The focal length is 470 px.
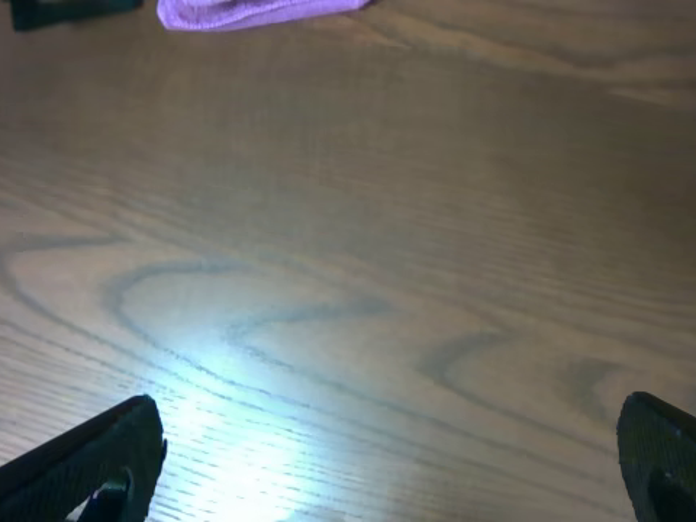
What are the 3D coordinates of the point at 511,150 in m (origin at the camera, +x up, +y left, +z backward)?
(0.076, -0.113, -0.316)

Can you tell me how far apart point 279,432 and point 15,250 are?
23.8cm

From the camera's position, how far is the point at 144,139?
0.354 m

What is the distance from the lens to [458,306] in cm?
31.5

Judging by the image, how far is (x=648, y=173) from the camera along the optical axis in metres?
0.301

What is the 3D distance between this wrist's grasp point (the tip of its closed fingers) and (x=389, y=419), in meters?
0.235

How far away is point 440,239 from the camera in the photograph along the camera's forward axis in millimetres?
319

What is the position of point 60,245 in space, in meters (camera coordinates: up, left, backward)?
(0.011, 0.210, -0.359)

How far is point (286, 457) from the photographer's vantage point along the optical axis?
0.326m

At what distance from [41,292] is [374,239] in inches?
9.74

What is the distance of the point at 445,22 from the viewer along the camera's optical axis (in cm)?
32.7

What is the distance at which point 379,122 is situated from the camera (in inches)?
12.98

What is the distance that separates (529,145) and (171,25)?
27.4 cm

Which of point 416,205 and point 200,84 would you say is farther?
point 200,84

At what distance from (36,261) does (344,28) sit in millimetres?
282

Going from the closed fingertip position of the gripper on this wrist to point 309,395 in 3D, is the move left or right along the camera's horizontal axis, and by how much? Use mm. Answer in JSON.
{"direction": "left", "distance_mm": 33}

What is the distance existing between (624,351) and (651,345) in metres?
0.018

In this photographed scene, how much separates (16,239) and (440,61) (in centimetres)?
33.6

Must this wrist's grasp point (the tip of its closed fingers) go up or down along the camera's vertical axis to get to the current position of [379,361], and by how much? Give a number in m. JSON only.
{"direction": "down", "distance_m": 0.034}

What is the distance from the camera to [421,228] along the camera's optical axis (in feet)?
1.054

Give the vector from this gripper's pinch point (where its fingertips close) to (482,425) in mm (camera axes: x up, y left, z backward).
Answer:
(-76, -83, -214)

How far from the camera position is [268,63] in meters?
0.344

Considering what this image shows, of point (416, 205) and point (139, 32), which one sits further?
point (139, 32)

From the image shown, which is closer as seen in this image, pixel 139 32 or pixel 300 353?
pixel 300 353

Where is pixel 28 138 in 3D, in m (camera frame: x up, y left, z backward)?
(0.092, 0.238, -0.367)
